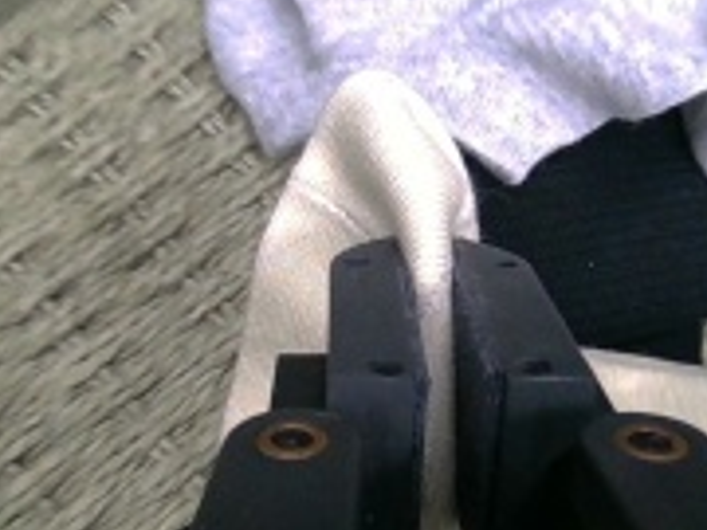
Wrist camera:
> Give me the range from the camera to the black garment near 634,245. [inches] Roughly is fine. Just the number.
7
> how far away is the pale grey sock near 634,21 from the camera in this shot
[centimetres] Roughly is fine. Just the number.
16
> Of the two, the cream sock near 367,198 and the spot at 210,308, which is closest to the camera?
cream sock near 367,198
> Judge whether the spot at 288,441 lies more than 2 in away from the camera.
yes
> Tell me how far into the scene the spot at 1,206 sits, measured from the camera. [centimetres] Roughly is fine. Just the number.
19
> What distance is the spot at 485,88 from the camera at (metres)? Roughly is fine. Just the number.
0.17
